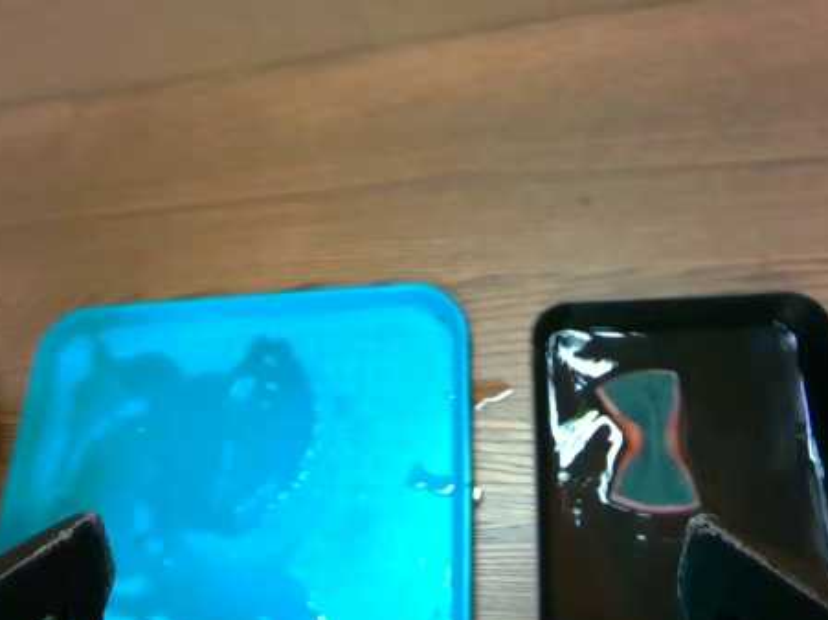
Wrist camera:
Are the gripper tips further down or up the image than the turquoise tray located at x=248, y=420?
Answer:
Down.
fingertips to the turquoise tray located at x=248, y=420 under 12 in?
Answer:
No.
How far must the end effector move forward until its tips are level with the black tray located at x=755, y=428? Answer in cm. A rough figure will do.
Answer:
26
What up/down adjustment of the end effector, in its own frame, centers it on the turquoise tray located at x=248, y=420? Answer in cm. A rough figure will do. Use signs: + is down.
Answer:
21
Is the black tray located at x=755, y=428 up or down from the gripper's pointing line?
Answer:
down
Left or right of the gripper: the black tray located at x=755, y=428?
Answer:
right
